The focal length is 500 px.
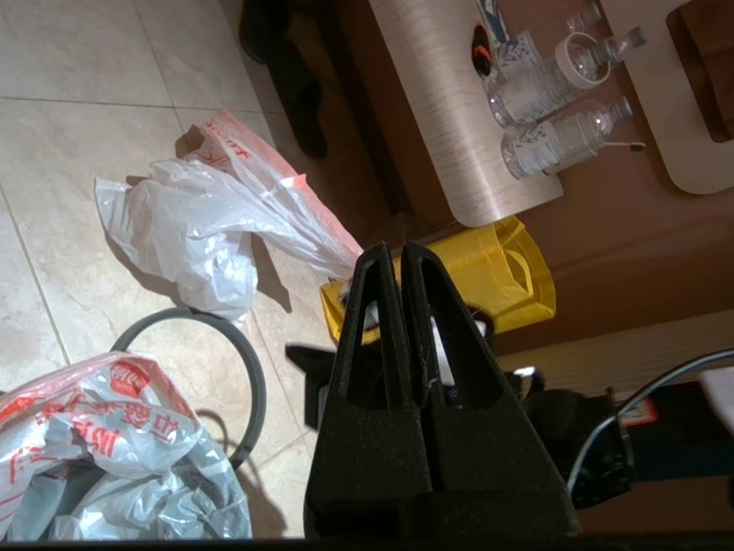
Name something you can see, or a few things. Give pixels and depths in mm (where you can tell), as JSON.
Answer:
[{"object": "red square logo", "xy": [128, 377]}, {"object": "full trash bag", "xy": [199, 222], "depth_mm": 625}]

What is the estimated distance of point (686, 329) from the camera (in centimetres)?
76.1

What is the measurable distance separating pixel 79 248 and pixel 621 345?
0.81 m

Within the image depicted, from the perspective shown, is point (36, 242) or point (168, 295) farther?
point (168, 295)

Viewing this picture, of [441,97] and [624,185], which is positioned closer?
[441,97]

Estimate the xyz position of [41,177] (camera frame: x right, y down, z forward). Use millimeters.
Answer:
(-426, -128, 635)

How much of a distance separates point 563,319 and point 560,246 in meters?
0.16

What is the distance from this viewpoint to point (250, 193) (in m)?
0.70

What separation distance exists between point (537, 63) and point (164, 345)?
0.73 metres

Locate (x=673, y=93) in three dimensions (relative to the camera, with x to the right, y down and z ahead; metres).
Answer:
(0.544, -0.322, 0.896)

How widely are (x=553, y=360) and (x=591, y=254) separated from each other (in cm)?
30.8

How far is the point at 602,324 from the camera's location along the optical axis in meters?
1.05

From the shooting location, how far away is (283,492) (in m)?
0.77

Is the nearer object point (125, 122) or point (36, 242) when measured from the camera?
point (36, 242)

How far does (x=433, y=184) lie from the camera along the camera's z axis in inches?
47.73

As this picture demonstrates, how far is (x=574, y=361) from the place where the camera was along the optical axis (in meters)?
0.81

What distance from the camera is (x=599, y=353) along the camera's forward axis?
80.0cm

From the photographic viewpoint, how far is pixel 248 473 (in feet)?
2.41
